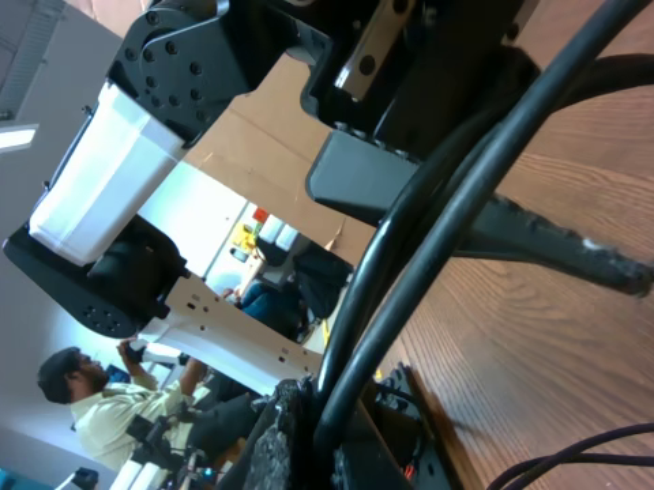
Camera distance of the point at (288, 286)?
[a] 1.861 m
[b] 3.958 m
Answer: b
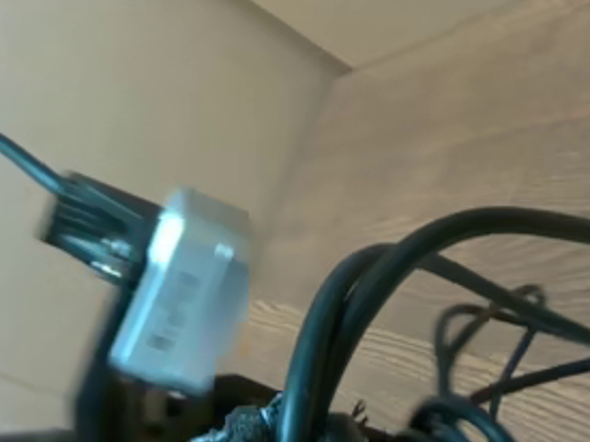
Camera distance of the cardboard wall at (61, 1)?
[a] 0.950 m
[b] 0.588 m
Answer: a
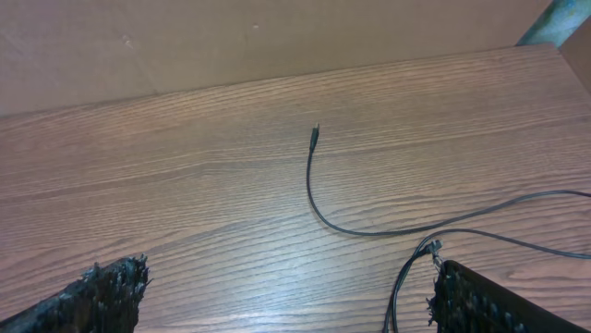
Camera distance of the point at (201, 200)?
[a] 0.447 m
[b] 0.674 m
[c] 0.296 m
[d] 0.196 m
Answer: a
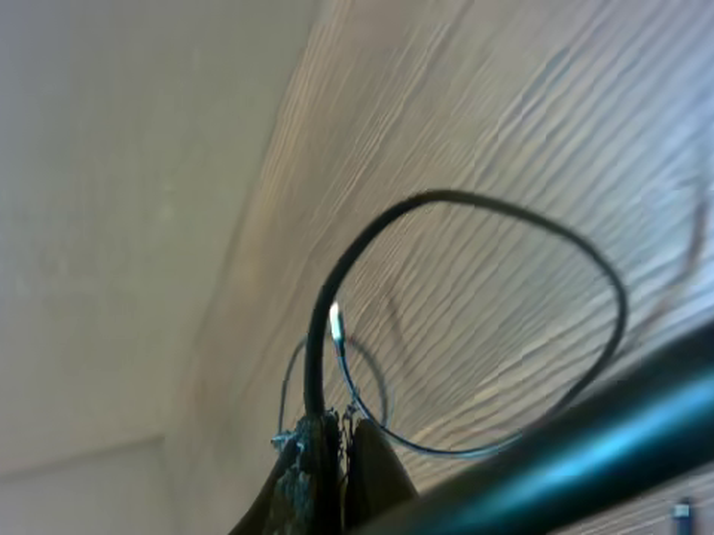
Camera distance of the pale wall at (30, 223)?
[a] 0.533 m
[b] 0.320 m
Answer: a
